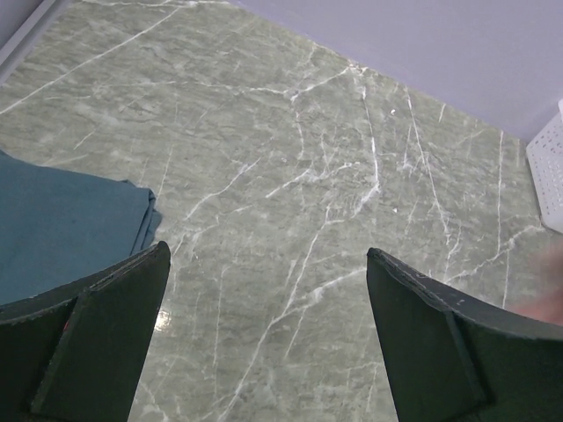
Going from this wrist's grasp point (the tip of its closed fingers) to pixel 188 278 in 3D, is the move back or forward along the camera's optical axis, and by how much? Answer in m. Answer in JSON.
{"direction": "forward", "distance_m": 0.202}

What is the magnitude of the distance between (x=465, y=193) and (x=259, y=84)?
383 mm

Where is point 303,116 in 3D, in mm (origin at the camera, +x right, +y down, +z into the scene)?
(35, -143, 510)

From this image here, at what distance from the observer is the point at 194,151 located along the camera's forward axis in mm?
417

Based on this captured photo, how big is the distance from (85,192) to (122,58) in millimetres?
212

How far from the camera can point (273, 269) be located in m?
0.389

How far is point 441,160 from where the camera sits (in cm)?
58.7

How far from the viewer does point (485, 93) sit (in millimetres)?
644

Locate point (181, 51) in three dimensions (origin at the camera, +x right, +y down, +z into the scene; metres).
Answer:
(-0.138, -0.226, 0.477)

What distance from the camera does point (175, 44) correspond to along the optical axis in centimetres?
47.9

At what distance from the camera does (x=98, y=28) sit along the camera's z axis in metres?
0.443

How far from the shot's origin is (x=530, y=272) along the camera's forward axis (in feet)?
1.799

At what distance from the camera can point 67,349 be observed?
80 millimetres

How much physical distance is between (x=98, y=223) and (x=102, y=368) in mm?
253

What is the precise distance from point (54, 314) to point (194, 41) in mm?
504

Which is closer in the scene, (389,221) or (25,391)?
(25,391)

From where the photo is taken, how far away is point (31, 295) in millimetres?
278

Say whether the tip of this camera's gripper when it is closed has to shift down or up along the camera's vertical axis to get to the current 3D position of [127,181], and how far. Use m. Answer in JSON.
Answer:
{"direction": "up", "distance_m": 0.051}

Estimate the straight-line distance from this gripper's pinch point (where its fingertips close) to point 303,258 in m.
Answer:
0.264

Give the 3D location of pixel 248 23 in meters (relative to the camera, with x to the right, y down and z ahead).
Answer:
(-0.051, -0.309, 0.555)

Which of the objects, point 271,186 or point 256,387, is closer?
point 256,387

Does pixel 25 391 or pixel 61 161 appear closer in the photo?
pixel 25 391

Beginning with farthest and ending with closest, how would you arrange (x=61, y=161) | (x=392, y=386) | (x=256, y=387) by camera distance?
(x=61, y=161), (x=256, y=387), (x=392, y=386)

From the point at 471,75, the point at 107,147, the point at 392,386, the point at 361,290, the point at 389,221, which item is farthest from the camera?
the point at 471,75

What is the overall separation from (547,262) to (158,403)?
24.83 inches

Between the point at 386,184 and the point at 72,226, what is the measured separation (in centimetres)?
40.6

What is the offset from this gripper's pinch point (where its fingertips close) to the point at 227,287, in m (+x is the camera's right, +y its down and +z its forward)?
(-0.049, 0.061, 0.212)
